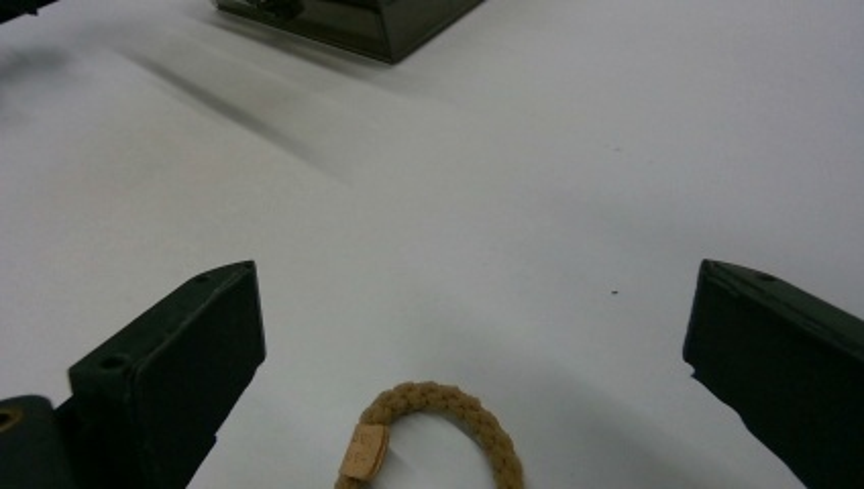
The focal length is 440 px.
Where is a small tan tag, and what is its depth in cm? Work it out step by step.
Pixel: (367, 449)
Endpoints: (348, 445), (383, 456)
Size in pixels = √((383 - 348)² + (456 - 445)²) = 37 px
True size ≈ 1.2 cm
Depth = focal length × true size / size in pixels = 440 × 1.2 / 37 = 14.3 cm
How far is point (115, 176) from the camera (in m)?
0.257
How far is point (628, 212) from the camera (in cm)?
17.8
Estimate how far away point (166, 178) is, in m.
0.246
